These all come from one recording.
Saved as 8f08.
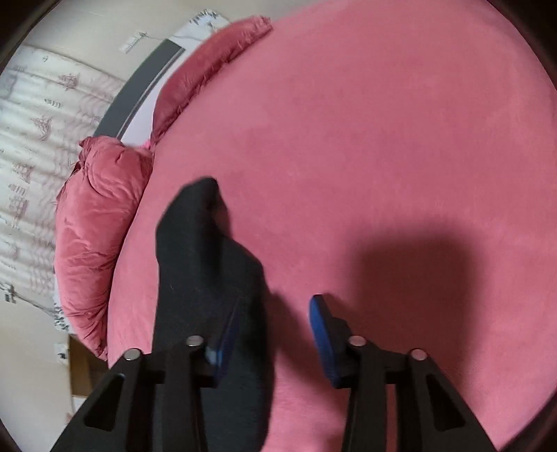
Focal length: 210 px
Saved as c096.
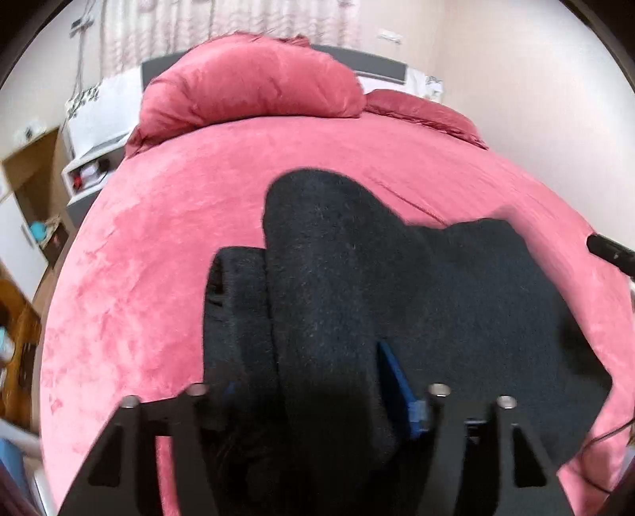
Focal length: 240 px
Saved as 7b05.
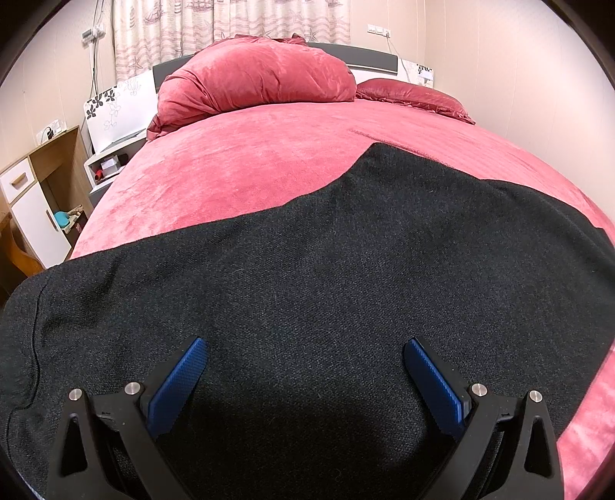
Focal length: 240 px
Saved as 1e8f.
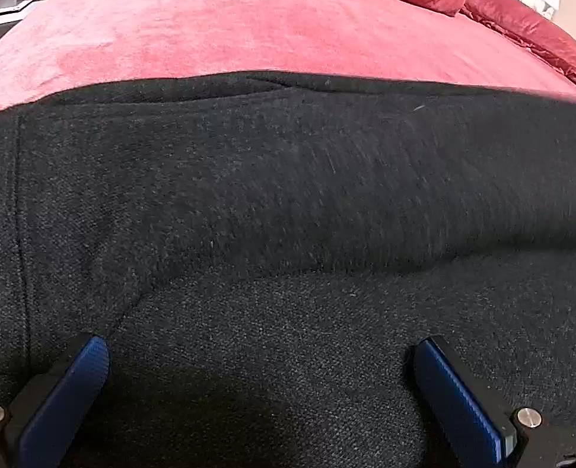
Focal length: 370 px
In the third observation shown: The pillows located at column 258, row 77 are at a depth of 63 cm.
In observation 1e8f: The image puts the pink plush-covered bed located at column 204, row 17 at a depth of 29 cm.
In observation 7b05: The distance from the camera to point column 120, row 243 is 19 cm.
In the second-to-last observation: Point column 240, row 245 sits 14 cm from the camera.
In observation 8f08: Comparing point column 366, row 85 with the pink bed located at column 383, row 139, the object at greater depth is point column 366, row 85.
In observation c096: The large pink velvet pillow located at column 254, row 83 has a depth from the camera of 55 cm.
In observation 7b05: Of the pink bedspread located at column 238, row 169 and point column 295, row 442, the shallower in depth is point column 295, row 442.
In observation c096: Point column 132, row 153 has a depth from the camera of 50 cm.
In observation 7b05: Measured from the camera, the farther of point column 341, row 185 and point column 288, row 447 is point column 341, row 185.
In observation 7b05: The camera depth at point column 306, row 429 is 7 cm.
